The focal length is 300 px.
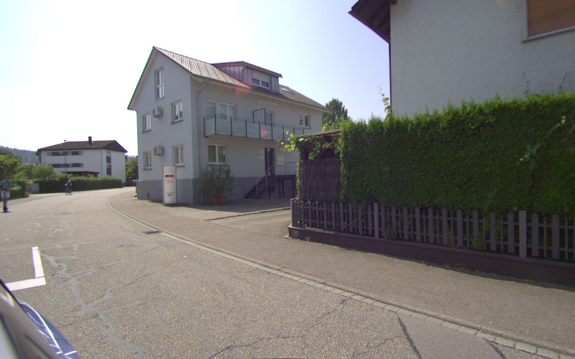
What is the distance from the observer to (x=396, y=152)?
546cm

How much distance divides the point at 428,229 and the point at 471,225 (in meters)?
0.67

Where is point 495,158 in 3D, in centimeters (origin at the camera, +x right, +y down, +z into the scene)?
(317, -29, 446)

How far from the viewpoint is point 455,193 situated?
488cm

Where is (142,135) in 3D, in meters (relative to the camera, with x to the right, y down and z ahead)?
(-10.71, -3.23, 22.76)

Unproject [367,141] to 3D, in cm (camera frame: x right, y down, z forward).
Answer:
(166, -72, 592)

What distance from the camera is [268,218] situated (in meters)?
11.7

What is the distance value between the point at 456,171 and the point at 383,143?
1.33m

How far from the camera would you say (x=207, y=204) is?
1818cm

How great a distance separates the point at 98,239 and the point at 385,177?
25.7 ft

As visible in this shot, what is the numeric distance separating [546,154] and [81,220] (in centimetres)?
1489

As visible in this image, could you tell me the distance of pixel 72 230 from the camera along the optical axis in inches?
388

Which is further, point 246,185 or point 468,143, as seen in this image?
point 246,185

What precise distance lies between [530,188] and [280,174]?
62.9 feet

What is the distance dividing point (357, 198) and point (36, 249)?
751 centimetres

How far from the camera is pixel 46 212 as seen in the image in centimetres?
1672

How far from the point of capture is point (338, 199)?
6.64 m

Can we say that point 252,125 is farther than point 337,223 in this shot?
Yes

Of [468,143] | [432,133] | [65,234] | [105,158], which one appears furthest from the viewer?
[105,158]

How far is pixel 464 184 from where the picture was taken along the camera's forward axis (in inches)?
188

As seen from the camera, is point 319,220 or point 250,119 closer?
point 319,220

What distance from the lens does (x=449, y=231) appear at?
5028 mm

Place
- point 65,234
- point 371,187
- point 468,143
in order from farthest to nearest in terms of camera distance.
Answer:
point 65,234 > point 371,187 > point 468,143
